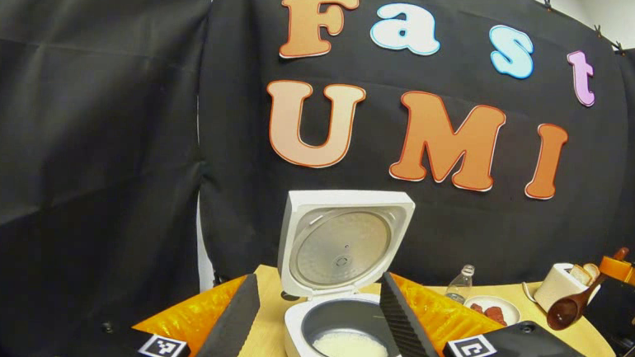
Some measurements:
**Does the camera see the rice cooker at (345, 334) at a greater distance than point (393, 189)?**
no

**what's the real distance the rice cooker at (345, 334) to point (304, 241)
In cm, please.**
approximately 33.6 centimetres

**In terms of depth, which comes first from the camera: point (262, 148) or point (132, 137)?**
point (132, 137)

